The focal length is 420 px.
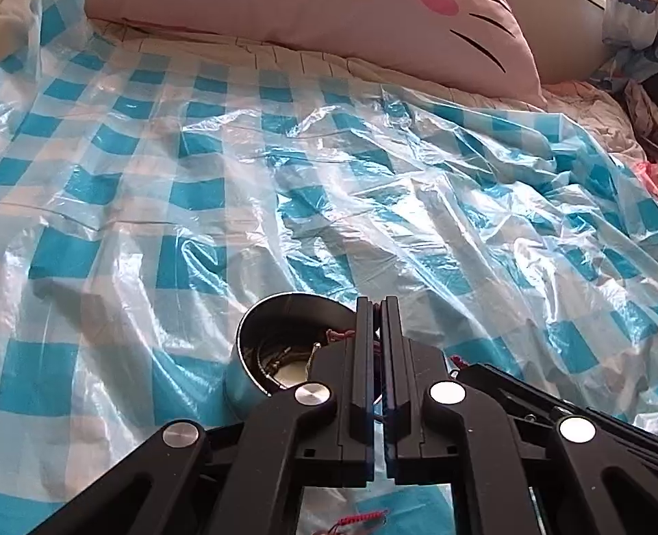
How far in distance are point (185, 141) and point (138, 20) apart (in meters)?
0.441

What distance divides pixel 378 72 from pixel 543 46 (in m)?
0.734

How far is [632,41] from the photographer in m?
0.991

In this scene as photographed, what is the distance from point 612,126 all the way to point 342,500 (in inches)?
47.32

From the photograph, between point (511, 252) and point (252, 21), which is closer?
point (511, 252)

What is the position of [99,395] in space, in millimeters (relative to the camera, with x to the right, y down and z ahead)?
(-140, 83, 224)

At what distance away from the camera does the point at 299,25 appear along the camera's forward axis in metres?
0.760

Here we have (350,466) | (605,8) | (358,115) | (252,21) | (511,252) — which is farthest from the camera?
(605,8)

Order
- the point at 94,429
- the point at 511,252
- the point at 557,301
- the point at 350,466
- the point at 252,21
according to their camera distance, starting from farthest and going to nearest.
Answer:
the point at 252,21 > the point at 511,252 > the point at 557,301 > the point at 94,429 > the point at 350,466

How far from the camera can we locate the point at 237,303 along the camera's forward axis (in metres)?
0.316

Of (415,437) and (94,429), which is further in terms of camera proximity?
(94,429)

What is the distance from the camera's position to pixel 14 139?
0.367 meters

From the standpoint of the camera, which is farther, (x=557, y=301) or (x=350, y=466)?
(x=557, y=301)

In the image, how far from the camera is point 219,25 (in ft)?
2.416

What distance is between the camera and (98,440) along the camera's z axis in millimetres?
200

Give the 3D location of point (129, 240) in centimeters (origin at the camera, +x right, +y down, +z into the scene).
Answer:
(-16.4, -1.7, 31.9)

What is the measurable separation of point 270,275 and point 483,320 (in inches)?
7.32

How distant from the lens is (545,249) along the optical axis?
1.543ft

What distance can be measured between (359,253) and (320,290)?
0.059m

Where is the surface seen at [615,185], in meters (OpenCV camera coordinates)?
(0.482, -0.123, 0.585)

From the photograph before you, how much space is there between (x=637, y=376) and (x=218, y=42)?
0.882m

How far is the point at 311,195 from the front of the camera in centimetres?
44.4

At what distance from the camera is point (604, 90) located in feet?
3.736
